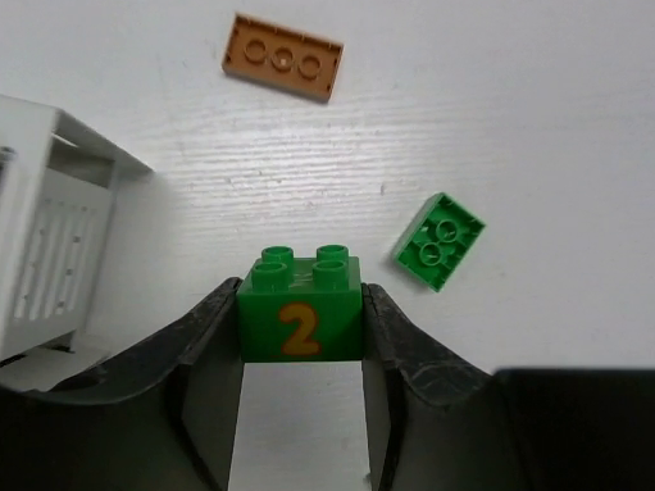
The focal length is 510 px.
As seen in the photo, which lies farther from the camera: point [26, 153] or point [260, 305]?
Point [26, 153]
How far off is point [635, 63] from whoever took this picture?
319 mm
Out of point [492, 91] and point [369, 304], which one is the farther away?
Point [492, 91]
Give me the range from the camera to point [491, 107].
309 mm
